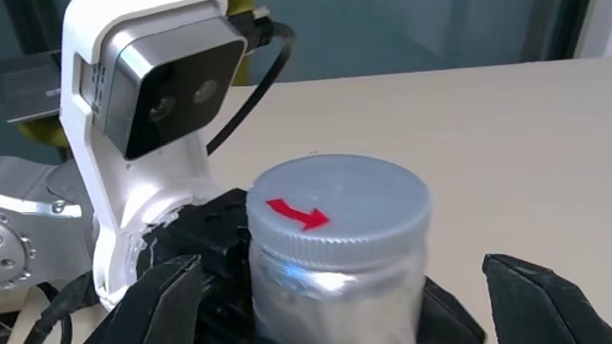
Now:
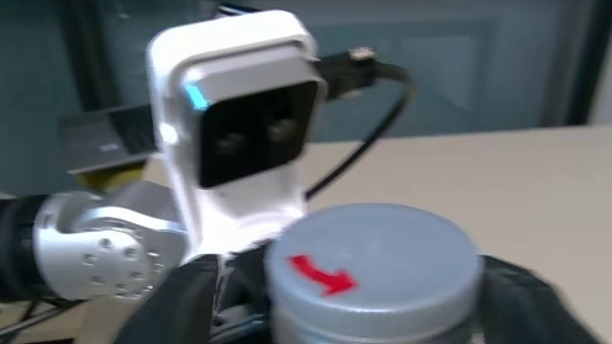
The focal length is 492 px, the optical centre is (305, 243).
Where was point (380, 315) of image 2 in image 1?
moved
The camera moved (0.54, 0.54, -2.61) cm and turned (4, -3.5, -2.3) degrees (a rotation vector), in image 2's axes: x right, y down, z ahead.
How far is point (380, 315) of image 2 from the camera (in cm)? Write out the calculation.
In image 1: it moved, so can't triangulate
Depth by eye: about 10.5 cm
